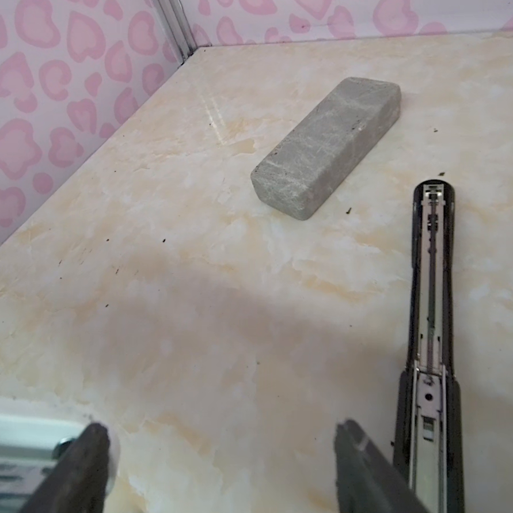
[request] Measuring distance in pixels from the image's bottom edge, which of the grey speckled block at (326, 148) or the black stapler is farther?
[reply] the grey speckled block
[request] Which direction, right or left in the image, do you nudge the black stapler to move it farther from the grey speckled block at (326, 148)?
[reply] right
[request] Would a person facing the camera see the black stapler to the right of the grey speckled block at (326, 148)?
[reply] no
